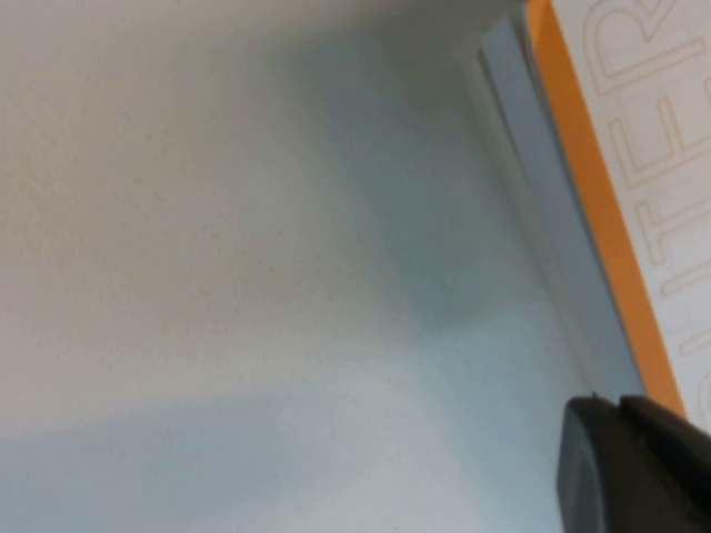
Determine whether the spot at pixel (76, 349) or the spot at pixel (580, 134) is closer to the camera.
spot at pixel (580, 134)
How far into the scene is the spot at pixel (338, 471), counting from the camera? Use centimeters. Number only.
19.1
The spot at pixel (580, 134) and the spot at pixel (110, 503): distance? Use centimeters. Number only.
15.0
Find the depth of the spot at pixel (136, 474). Use centimeters. Number only.
18.2
